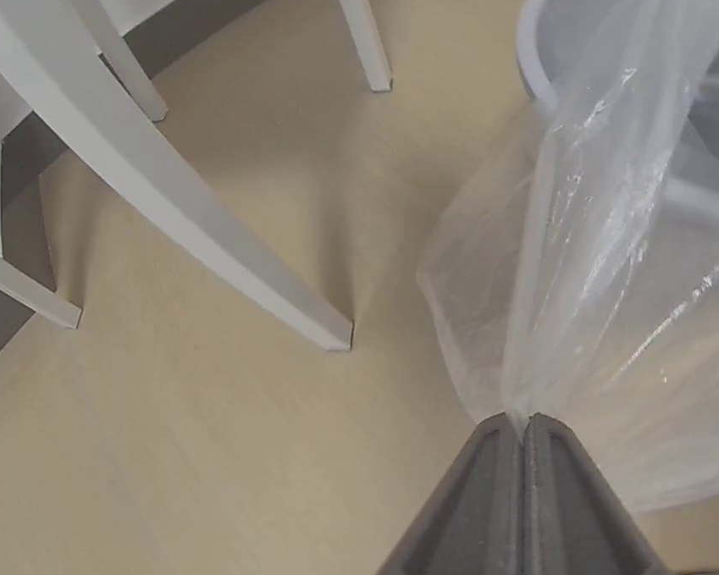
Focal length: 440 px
* **the surface at [310, 415] distance to camera (millimetres):** 409
* **more remote of the surface at [315, 382] and the surface at [140, 28]:** surface at [140, 28]
* **the surface at [308, 265] compared to the surface at [230, 176], nearer:** surface at [308, 265]
* **the surface at [351, 489] depth estimate (millimetres):** 372
* **depth reading for the surface at [196, 135] (millimetres):** 623
